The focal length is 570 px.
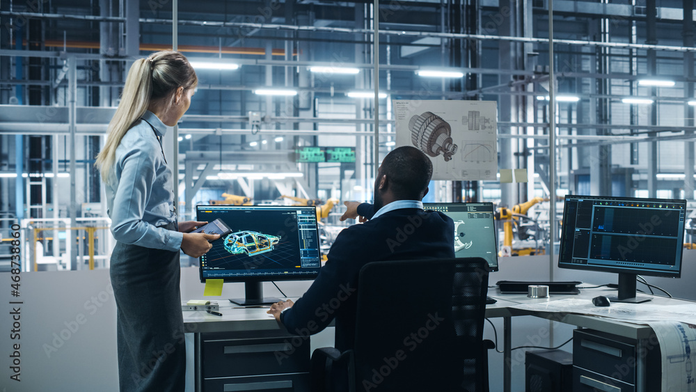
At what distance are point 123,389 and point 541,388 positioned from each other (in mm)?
1857

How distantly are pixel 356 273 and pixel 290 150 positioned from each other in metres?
11.4

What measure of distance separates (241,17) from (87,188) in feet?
17.1

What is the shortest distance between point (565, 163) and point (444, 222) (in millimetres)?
13490

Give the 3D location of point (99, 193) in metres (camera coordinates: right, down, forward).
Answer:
(-5.04, -0.06, 11.46)

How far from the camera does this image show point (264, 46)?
13.1 m

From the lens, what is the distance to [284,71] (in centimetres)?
1423

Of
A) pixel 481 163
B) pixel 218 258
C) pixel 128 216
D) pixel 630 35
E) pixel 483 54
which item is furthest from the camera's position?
pixel 483 54

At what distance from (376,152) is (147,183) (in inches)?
68.2

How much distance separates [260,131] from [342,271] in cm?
762

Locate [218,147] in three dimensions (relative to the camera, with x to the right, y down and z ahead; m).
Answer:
(-3.64, -1.35, 15.95)

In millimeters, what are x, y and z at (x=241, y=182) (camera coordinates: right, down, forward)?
(-2082, -271, 11023)

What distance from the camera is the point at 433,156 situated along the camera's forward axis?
3.20m

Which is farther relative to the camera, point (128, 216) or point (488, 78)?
point (488, 78)

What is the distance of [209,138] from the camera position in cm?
1614

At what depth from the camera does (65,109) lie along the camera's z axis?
7.38m

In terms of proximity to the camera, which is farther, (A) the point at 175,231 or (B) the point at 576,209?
(B) the point at 576,209

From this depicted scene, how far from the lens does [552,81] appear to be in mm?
3371

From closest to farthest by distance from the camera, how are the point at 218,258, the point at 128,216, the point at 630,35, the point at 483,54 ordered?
the point at 128,216 < the point at 218,258 < the point at 630,35 < the point at 483,54

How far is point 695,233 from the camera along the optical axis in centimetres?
747

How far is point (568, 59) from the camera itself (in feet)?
46.5

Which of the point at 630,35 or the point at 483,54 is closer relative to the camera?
the point at 630,35

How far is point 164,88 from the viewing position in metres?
1.72
